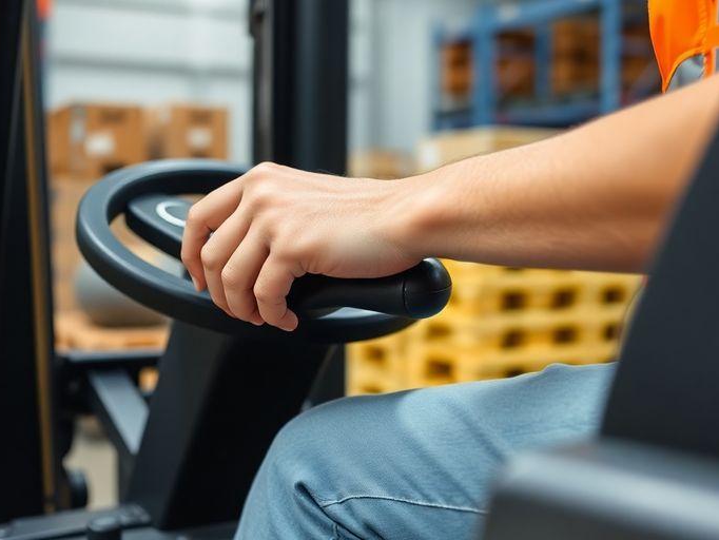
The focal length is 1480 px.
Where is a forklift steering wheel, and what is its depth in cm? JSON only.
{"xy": [193, 306], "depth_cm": 120.3}
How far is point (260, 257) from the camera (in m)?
1.08
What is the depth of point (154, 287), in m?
1.20
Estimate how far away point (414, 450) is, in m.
1.04
